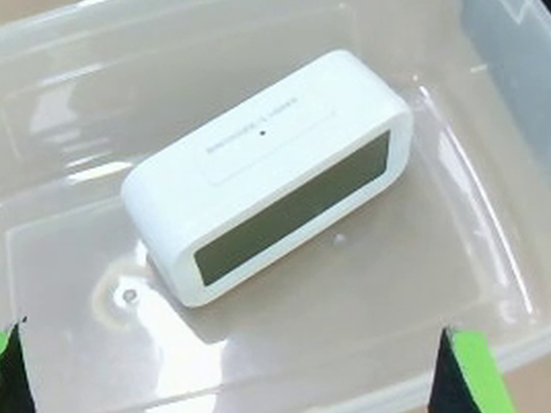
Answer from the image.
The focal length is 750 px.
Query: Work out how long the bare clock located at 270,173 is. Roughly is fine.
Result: 13 cm
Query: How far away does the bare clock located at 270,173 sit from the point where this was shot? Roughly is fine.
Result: 32 cm
